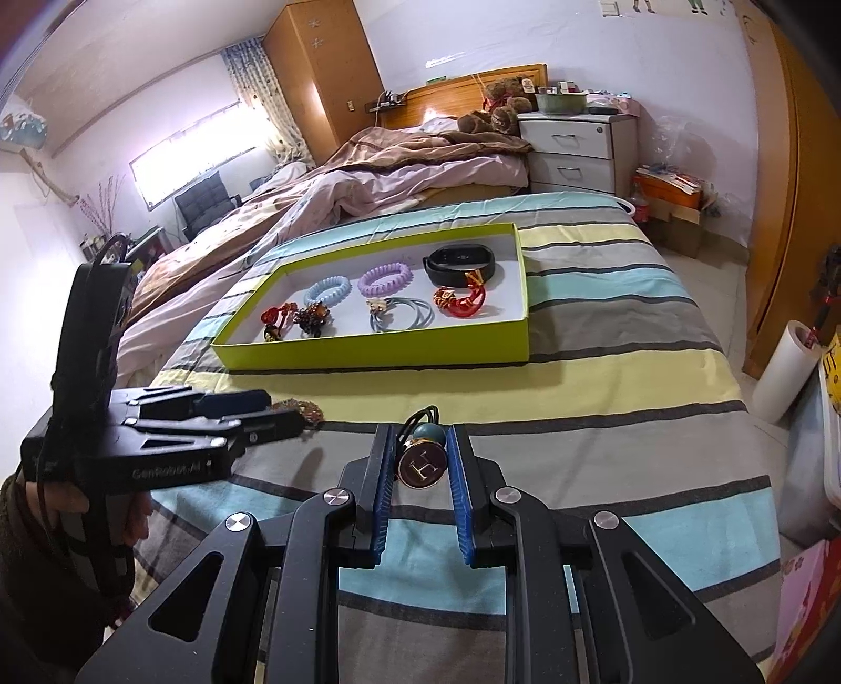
**To hold on to the part of the striped cloth @ (x=623, y=414) with a single half-width crop, which side should I cut away, right or left?**
left

**In a 1x2 grid whose cells are indexed by increasing x, which cell contains the striped cloth @ (x=623, y=414), column 1 or column 0?**
column 1

